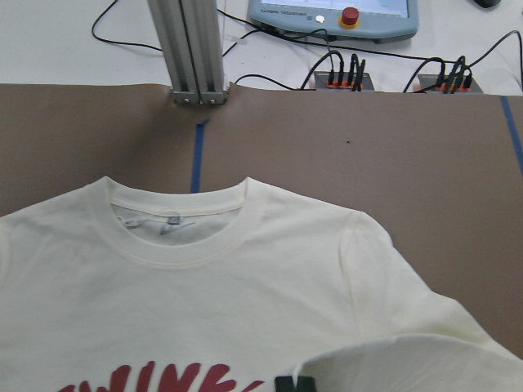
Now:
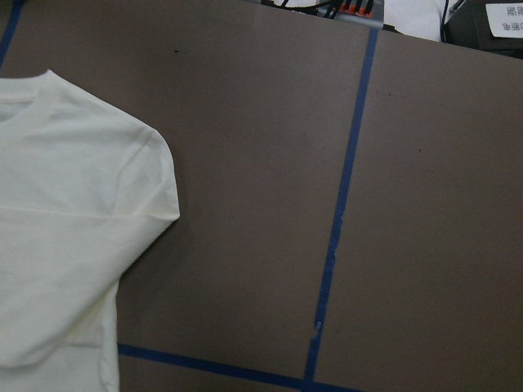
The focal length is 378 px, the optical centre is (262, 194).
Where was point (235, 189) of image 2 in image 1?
[450, 252]
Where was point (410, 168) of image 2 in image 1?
out of view
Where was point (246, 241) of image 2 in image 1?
[481, 299]
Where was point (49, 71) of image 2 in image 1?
[248, 178]
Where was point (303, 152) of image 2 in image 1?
[493, 206]
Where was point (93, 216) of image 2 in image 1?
[331, 305]
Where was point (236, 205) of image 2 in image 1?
[457, 267]
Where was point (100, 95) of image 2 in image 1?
[298, 191]
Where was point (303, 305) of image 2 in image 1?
out of view
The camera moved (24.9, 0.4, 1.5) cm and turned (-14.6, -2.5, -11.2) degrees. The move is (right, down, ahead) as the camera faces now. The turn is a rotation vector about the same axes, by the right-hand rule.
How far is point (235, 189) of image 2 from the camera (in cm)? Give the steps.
Same point in image 1: (450, 252)
Lens distortion: small
Corrected for the turn = (450, 252) rotated by (14.6, 2.5, 11.2) degrees = (462, 193)
Shift in x = 462 - 235 = 227 px
Pixels from centre = 462 - 262 = 200 px
Depth = (focal length * move right - pixels from centre * move ahead) / shift = (378 * 24.9 - 200 * 1.5) / 227 = (9412.2 - 300) / 227 = 9112.2 / 227 = 40.1 cm
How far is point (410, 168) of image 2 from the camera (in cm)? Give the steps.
Same point in image 1: out of view, so can't triangulate
Depth by eye ~ 41.6 cm
